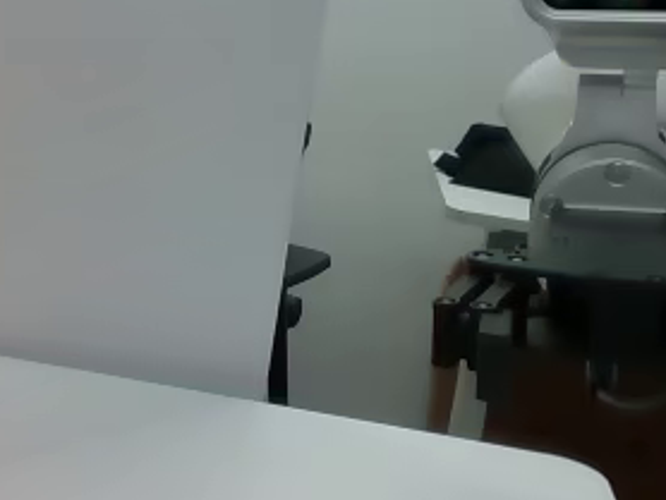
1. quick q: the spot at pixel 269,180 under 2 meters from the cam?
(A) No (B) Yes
B
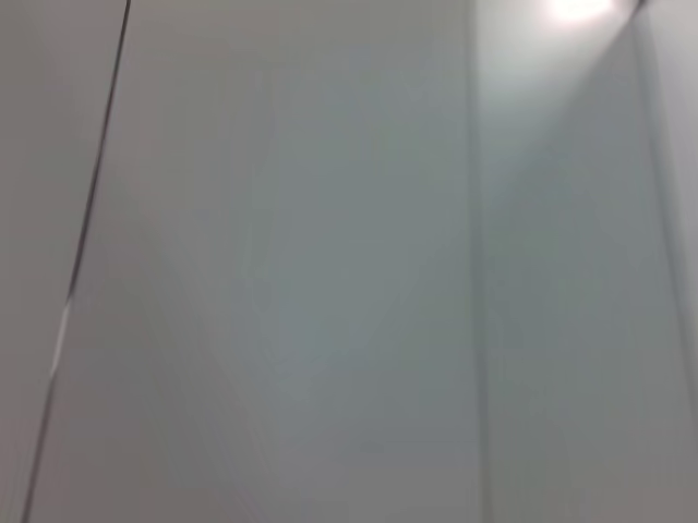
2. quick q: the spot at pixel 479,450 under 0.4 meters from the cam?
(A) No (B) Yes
A
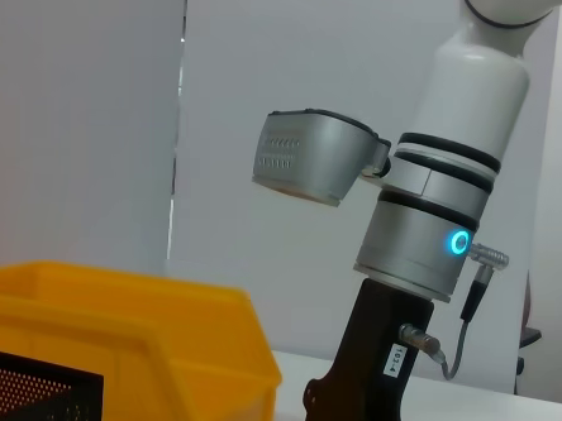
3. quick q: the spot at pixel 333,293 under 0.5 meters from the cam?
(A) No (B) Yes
A
